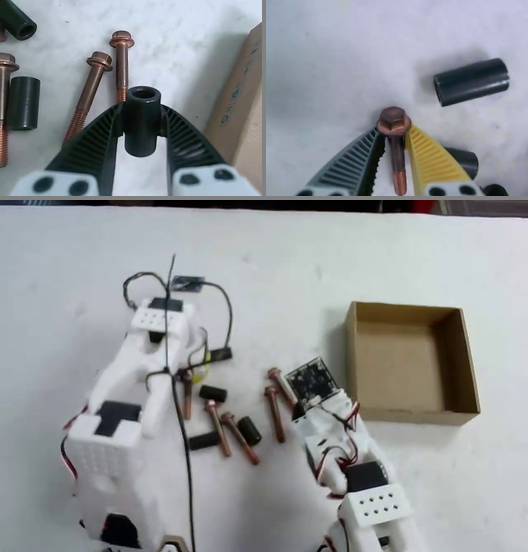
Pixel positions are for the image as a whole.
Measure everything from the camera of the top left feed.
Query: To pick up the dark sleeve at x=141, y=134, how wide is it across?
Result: roughly 0.9 in
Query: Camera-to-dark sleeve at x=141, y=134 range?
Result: roughly 4.9 in
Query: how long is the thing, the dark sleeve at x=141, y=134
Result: roughly 1.7 in
